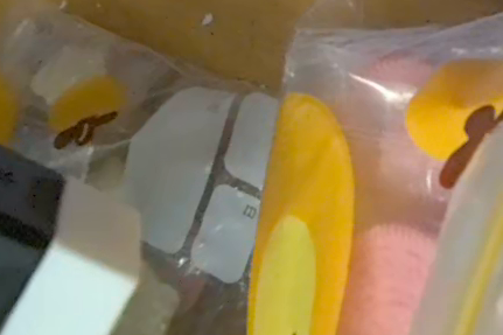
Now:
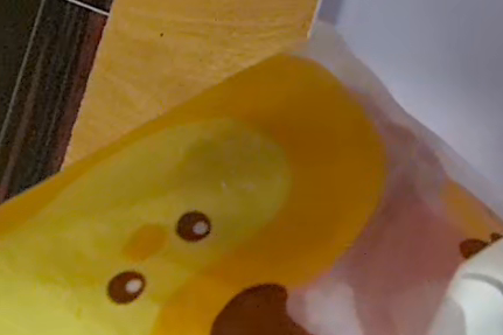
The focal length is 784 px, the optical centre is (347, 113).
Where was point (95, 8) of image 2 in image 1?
out of view
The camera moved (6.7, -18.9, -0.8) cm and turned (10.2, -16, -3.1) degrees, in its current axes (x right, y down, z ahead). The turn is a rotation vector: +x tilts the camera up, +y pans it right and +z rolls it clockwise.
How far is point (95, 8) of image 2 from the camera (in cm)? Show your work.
Same point in image 1: out of view, so can't triangulate
Depth by eye ≈ 77.7 cm
